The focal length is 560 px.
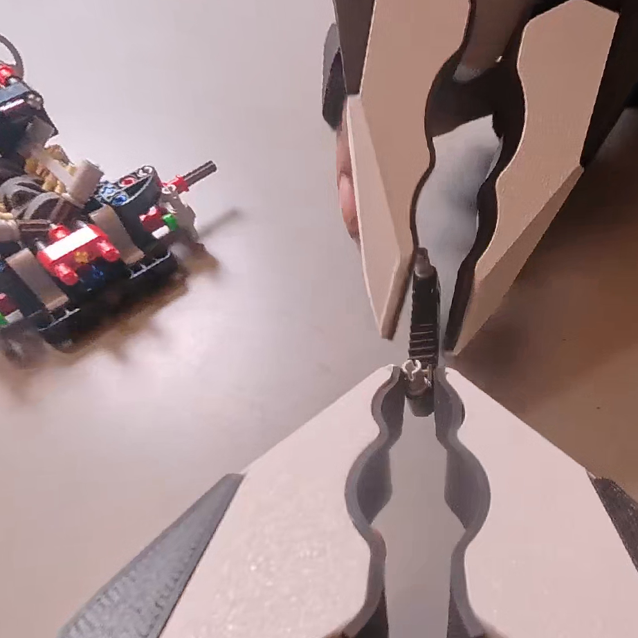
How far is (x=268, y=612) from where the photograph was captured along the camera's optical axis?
0.069 metres

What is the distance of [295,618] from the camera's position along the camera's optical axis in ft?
0.220

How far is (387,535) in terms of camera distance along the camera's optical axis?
0.163 m

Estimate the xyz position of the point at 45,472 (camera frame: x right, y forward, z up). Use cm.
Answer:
(-8.8, 19.7, -5.3)

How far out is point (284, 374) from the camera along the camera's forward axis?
0.209 meters

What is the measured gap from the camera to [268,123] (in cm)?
30.9

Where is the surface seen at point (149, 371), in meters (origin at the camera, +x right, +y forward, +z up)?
(-0.059, 0.219, -0.022)

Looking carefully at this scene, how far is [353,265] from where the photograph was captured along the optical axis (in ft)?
0.785

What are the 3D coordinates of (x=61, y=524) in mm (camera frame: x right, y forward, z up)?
(-79, 183, -66)

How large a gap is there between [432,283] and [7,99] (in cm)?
17.7

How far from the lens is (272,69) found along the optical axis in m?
0.340

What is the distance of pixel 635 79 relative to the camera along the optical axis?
15.9 cm

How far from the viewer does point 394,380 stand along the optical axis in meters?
0.125
